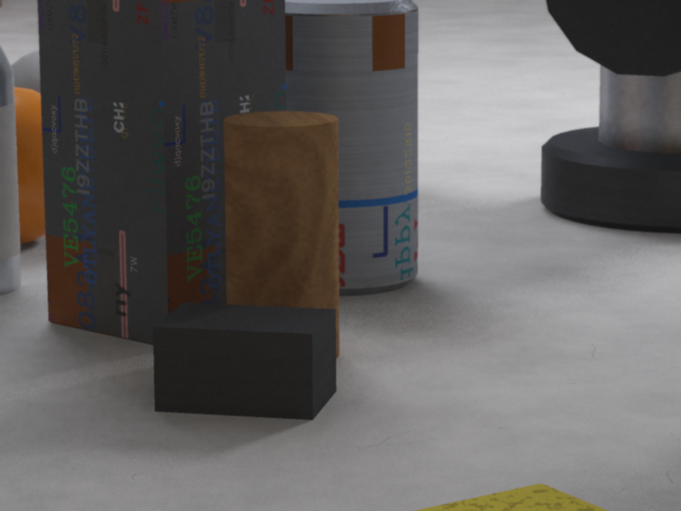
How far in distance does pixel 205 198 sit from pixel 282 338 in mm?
119

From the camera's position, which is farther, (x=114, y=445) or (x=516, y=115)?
(x=516, y=115)

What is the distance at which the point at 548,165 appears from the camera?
1047 mm

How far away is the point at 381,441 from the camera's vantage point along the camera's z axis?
2.182 ft

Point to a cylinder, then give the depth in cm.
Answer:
[282, 210], 74.4 cm

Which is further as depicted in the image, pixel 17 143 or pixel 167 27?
pixel 17 143

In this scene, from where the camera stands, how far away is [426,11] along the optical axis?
7.354 ft

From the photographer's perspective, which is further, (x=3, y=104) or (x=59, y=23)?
(x=3, y=104)

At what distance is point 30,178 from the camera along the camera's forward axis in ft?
3.113

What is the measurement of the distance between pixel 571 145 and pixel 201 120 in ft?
1.038

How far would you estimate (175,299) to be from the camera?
784 mm

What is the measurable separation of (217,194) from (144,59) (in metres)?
0.061

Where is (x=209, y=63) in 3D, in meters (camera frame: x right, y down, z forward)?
(-0.049, -0.072, 0.782)

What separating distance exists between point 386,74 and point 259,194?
0.133 meters

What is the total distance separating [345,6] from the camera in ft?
2.782

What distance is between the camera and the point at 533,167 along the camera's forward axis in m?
1.201

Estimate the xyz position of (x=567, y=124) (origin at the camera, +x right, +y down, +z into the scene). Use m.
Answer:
(0.150, -0.086, 1.376)

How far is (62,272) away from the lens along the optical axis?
81.8 centimetres
